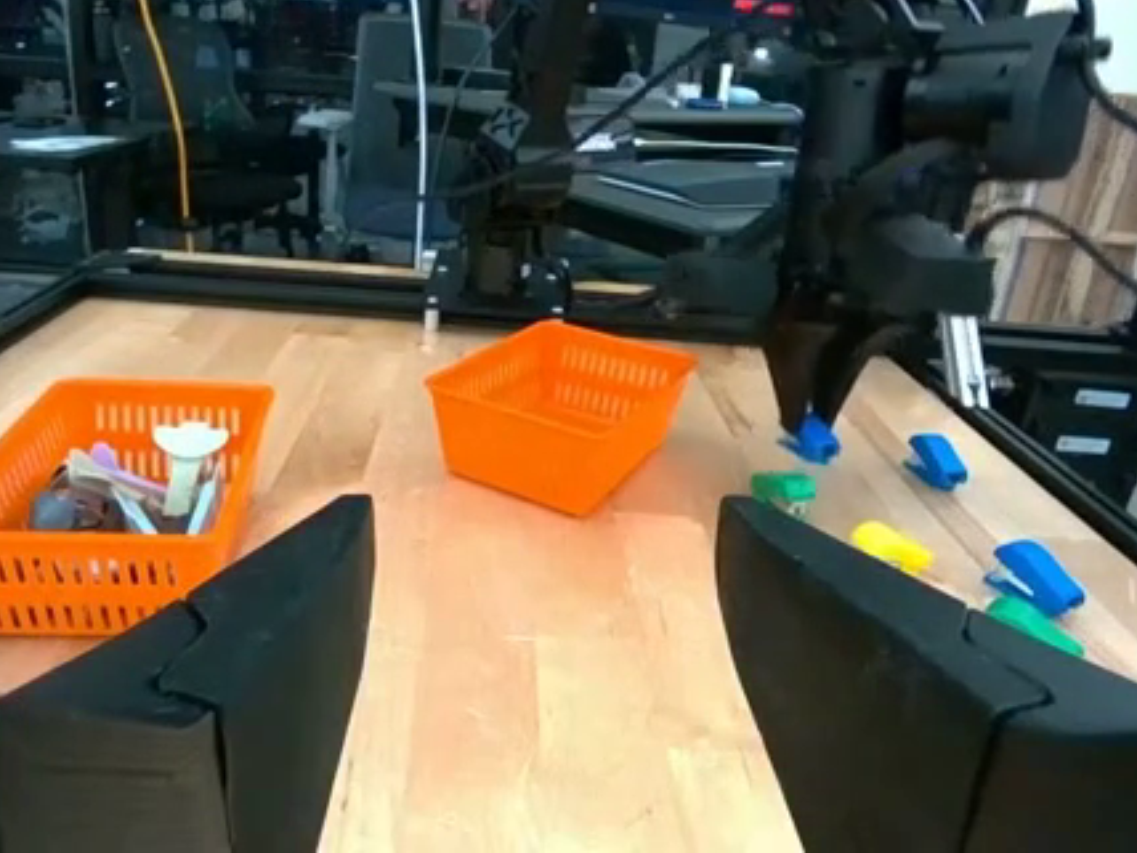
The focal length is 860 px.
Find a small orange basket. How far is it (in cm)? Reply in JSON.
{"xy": [593, 373], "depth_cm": 58.7}
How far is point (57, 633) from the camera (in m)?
0.349
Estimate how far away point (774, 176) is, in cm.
111.7
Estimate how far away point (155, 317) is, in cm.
74.0
